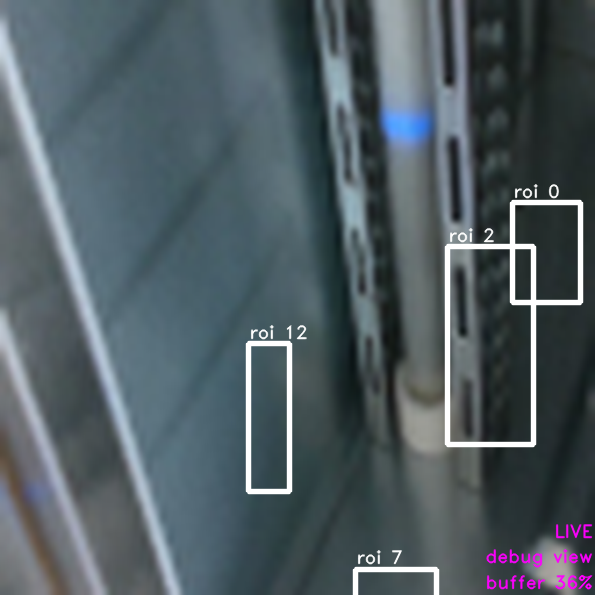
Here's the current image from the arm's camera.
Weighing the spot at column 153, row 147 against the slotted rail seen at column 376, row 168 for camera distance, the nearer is the spot at column 153, row 147.
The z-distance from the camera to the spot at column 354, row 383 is 21.5 centimetres.
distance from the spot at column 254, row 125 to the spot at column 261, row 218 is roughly 1.4 centimetres
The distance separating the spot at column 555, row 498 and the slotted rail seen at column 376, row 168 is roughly 7.1 centimetres.
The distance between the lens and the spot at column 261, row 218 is 16.8 centimetres.
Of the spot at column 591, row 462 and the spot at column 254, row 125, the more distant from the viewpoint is the spot at column 591, row 462.
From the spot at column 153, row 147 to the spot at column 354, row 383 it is 9.1 centimetres.
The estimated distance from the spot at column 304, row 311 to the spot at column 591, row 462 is 7.4 centimetres.
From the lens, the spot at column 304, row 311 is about 18.8 centimetres away.
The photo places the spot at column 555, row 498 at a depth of 20.1 centimetres.
